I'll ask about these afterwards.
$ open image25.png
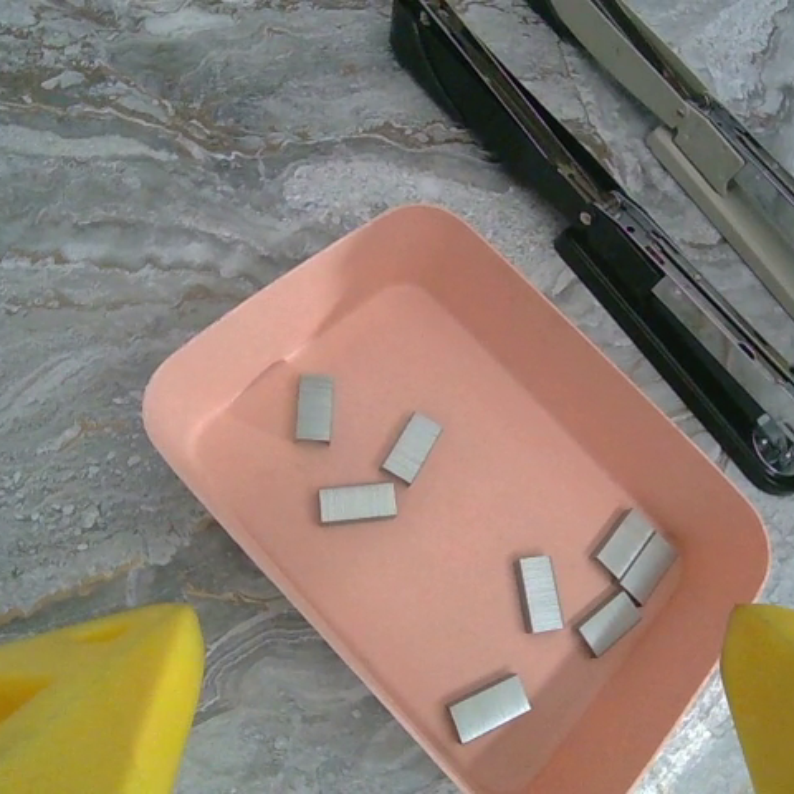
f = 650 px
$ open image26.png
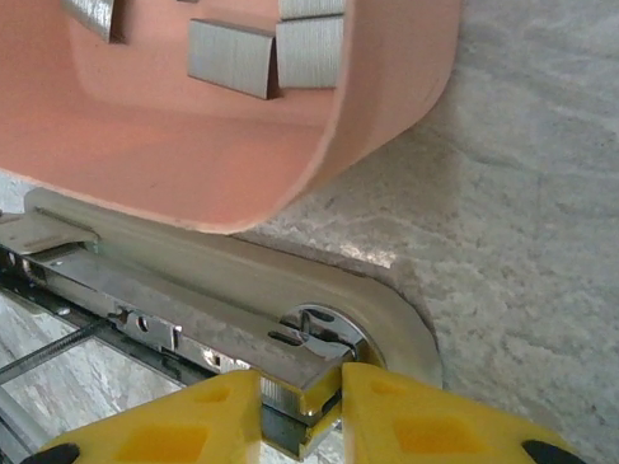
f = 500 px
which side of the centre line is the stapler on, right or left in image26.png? left
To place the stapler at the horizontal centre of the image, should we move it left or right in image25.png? left
